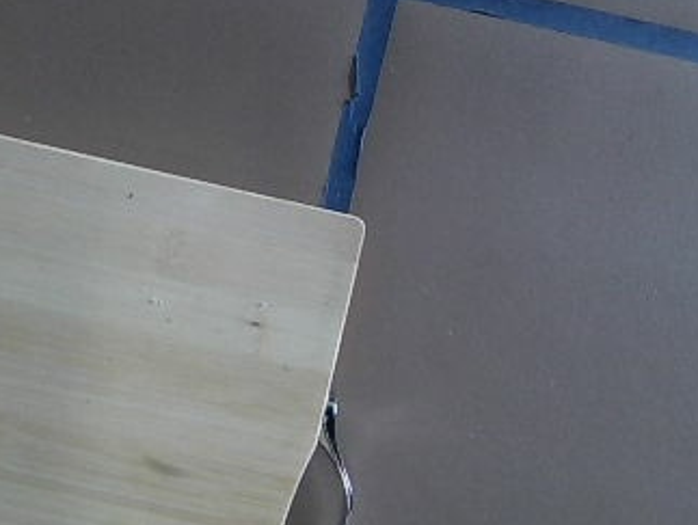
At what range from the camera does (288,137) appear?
35.9 cm

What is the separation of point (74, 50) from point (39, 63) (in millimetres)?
13

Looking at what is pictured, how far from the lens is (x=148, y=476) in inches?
13.64

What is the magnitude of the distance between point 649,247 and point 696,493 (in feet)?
0.30

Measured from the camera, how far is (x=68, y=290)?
0.34 m

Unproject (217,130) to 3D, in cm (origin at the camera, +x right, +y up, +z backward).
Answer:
(-4.7, 4.7, -35.5)

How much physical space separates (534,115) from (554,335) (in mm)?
81

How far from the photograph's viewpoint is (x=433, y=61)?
1.198ft

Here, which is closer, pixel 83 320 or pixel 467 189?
pixel 83 320

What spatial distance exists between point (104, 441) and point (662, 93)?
0.776 ft

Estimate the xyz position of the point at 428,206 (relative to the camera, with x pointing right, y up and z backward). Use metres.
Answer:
(0.029, 0.021, -0.368)

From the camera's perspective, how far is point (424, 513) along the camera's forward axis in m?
0.37

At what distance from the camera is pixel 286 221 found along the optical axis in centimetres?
35.1

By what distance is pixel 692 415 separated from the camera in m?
0.39

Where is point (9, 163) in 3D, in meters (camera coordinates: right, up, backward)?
(-0.118, 0.034, -0.335)

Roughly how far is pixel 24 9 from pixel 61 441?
15.4cm

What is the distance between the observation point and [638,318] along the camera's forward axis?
382 millimetres

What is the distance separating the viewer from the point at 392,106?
0.36 m

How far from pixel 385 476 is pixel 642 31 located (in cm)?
18.7

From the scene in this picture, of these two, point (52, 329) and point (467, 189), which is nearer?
point (52, 329)
